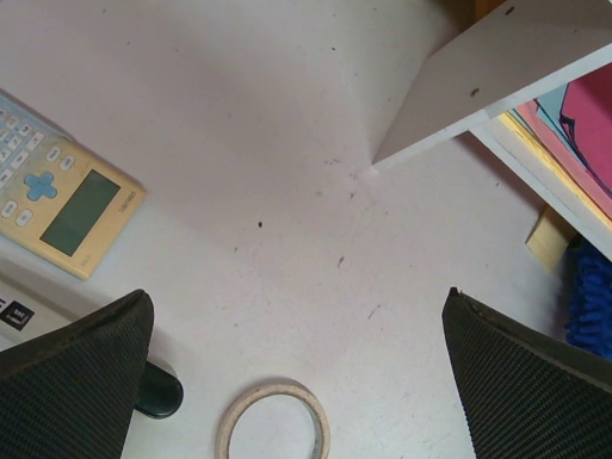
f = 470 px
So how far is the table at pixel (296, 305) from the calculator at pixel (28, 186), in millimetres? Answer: 217mm
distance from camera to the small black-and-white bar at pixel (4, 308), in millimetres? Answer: 270mm
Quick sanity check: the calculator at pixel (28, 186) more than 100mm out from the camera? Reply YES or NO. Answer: YES
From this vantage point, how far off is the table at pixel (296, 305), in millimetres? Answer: 394mm
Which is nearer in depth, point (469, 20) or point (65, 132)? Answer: point (65, 132)
